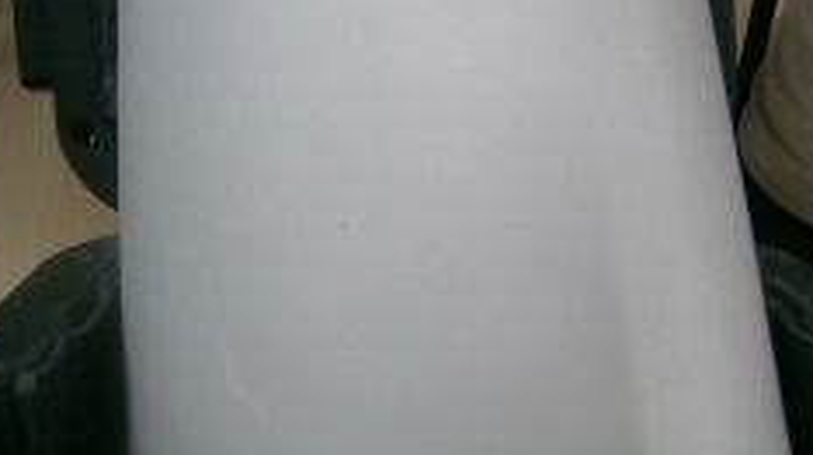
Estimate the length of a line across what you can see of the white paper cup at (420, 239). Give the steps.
Physical span ≈ 6.1 cm
Endpoints: (123, 243), (748, 236)
Apparent span = √((748 - 123)² + (243 - 236)²) = 625 px
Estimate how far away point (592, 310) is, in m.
0.064
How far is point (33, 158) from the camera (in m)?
0.292
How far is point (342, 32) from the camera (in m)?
0.066
